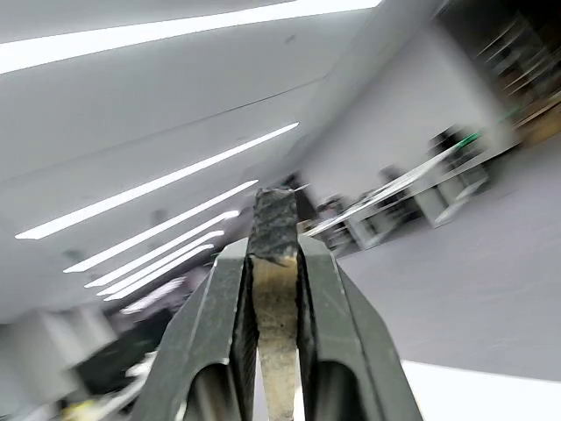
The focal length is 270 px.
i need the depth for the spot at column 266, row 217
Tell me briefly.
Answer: Estimated at 3.2 inches.
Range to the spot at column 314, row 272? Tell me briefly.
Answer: 2.7 inches or so.
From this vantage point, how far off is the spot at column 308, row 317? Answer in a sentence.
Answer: Its depth is about 2.4 inches.
